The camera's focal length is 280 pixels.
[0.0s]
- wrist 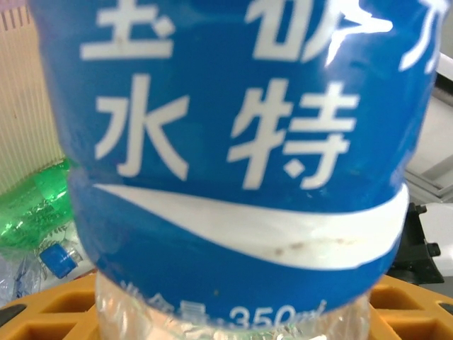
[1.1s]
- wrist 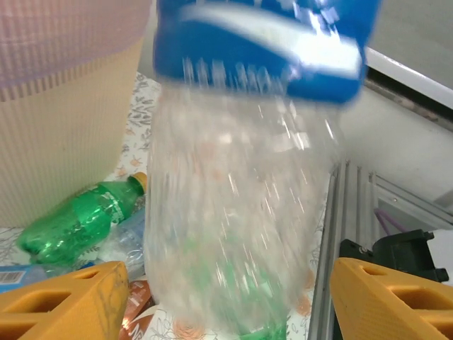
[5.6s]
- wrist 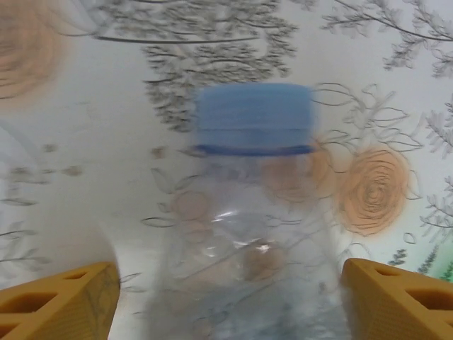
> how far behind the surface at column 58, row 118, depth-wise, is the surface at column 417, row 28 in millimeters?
That's about 29 millimetres.
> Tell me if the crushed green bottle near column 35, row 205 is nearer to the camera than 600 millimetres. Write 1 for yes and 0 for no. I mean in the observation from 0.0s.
1
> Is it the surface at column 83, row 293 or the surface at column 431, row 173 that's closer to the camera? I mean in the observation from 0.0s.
I'd say the surface at column 83, row 293.
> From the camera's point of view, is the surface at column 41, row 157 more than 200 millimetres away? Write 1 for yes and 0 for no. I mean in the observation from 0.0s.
1
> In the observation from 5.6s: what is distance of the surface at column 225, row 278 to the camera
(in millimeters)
Somewhere near 109 millimetres.
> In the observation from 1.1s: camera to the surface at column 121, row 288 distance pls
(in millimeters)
I'd say 89 millimetres.
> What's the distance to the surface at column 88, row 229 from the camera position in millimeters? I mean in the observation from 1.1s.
Estimated at 308 millimetres.
